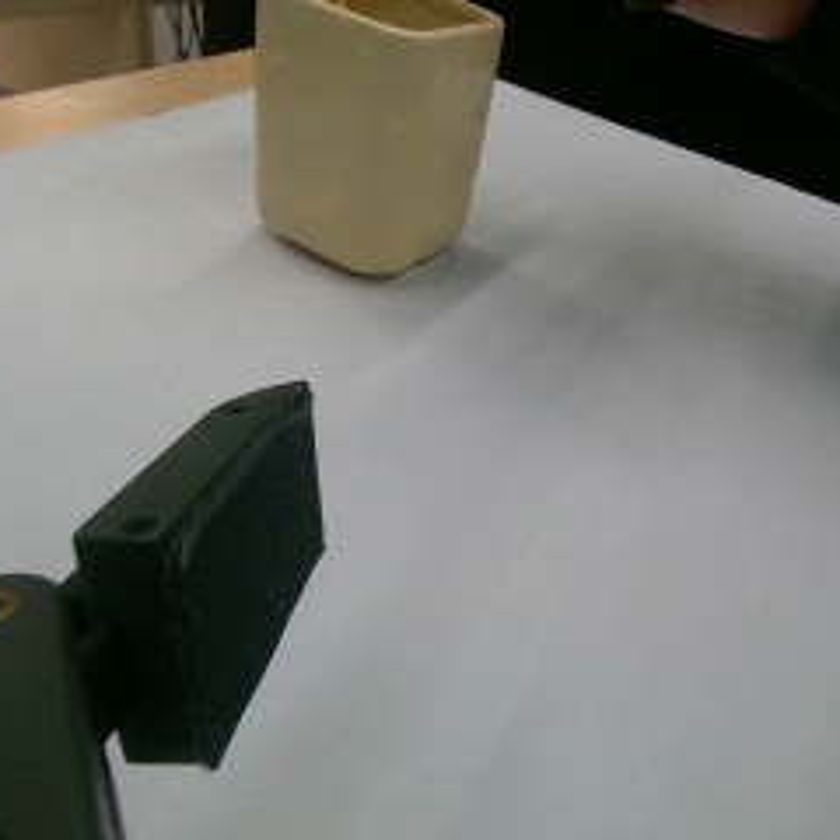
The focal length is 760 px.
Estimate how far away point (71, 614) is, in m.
0.067
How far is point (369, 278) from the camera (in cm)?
35.6
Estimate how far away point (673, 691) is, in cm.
22.2
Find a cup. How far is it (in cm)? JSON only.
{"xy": [376, 64], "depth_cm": 29.1}
